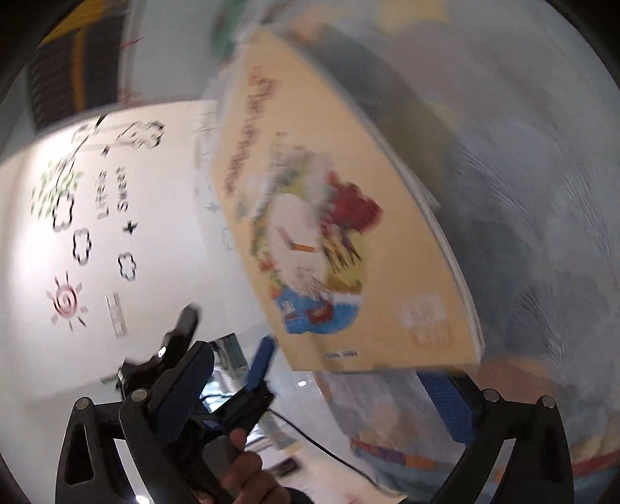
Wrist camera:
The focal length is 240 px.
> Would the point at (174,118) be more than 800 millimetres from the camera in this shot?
Yep.
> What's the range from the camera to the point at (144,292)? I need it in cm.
115.9
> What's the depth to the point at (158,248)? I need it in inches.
49.9
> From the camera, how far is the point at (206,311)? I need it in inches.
51.6
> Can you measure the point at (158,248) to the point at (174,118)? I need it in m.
1.222
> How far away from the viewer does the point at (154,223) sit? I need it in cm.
128.9
